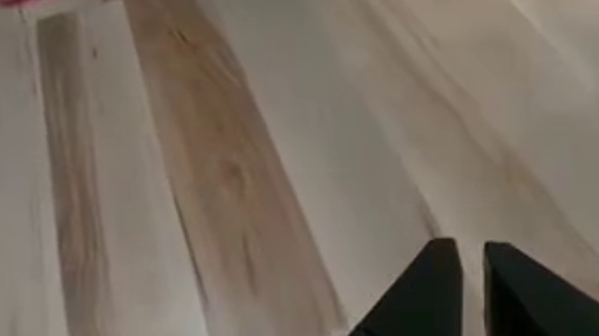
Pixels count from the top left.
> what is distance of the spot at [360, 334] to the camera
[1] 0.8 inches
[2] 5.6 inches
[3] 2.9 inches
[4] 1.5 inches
[3] 2.9 inches
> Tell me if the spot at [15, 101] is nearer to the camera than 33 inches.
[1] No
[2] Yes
[2] Yes
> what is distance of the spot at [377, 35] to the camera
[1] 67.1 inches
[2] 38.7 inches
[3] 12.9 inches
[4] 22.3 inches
[3] 12.9 inches
